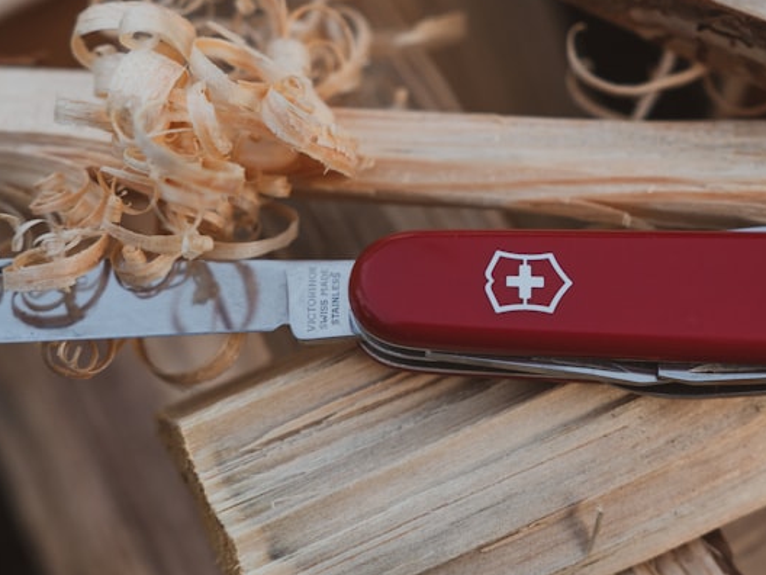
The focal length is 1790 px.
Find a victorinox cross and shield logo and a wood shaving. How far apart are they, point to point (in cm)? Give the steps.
Victorinox cross and shield logo: at (525, 282), depth: about 25.2 cm
Wood shaving: at (192, 118), depth: about 24.7 cm
Difference across the image: about 5.2 cm
Depth difference = 25.2 - 24.7 = 0.5 cm
Total distance = sqrt(difference across the image^2 + depth difference^2) = sqrt(5.2^2 + 0.5^2) = 5.2 cm
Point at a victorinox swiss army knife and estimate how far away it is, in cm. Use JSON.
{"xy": [546, 308], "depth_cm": 24.9}
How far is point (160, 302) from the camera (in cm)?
25.6
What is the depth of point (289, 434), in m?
0.254
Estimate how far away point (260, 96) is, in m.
0.256
